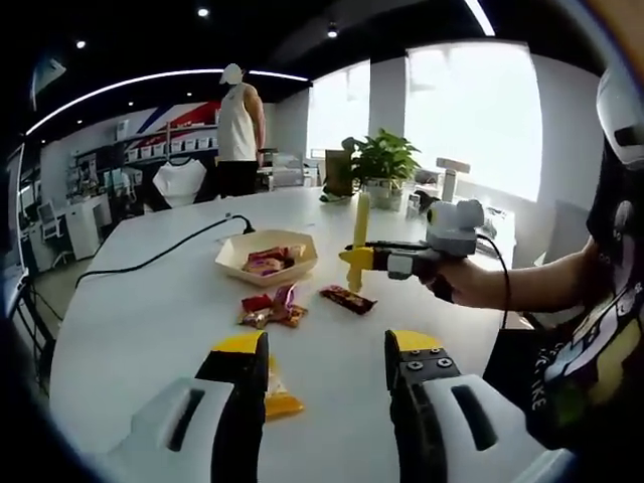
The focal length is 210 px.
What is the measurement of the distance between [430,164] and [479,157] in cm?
64.3

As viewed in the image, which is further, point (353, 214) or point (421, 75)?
point (421, 75)

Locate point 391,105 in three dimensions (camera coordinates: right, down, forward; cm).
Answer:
(85.3, -178.1, 231.8)

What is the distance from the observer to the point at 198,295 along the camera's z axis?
29.9cm

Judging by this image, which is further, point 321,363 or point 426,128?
point 426,128

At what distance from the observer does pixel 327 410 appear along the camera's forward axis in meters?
0.154

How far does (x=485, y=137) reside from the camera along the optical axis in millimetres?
1574

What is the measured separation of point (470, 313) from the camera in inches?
10.95

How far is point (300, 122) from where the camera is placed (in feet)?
13.067

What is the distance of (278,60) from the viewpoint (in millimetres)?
2676

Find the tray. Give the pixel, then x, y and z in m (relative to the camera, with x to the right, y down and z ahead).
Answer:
(264, 270), at (-0.112, 0.055, 0.359)

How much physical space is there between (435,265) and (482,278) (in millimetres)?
73

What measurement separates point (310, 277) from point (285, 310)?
118 millimetres

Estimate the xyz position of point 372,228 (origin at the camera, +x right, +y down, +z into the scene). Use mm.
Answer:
(140, -31, 648)

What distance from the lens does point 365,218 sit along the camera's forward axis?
0.283 meters

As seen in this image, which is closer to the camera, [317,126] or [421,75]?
[421,75]

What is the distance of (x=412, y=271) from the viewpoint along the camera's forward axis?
0.802 feet

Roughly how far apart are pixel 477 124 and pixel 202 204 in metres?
2.551
